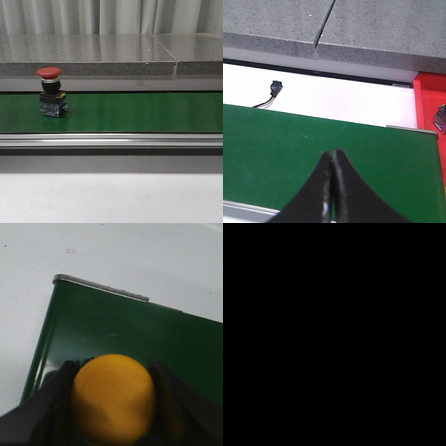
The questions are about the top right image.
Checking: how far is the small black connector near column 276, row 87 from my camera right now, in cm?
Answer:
In this image, the depth of the small black connector near column 276, row 87 is roughly 49.1 cm.
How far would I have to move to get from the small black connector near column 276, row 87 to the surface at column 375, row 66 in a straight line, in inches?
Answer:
The segment joining the small black connector near column 276, row 87 and the surface at column 375, row 66 has a length of 8.5 in.
